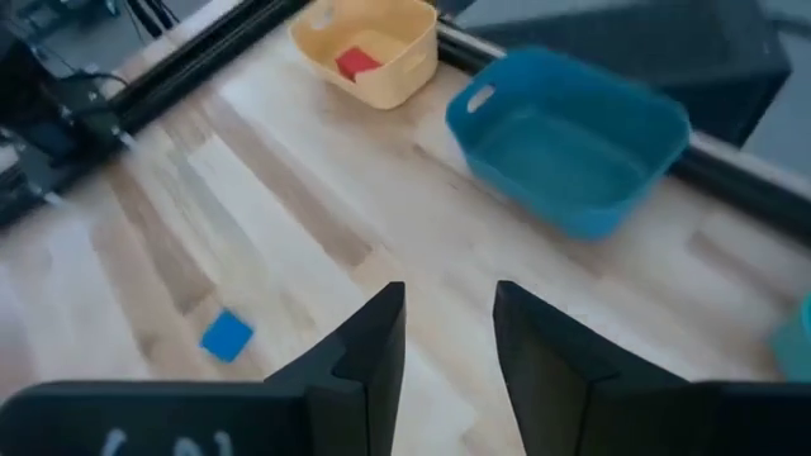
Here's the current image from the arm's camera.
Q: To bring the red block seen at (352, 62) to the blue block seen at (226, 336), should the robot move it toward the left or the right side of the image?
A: left
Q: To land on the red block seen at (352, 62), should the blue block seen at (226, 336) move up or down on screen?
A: up
